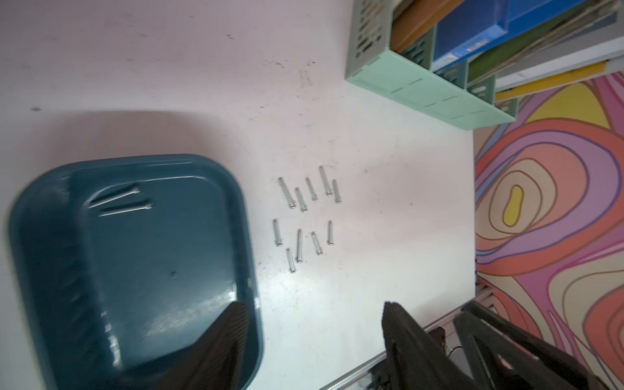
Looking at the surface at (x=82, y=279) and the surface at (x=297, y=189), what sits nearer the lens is the surface at (x=82, y=279).
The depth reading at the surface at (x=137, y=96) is 9.1 in.
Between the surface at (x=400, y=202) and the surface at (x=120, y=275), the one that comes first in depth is the surface at (x=120, y=275).
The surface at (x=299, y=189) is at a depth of 12.3 in.
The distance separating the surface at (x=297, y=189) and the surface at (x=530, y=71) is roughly 15.5 in.
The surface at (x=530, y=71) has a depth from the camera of 13.0 in.
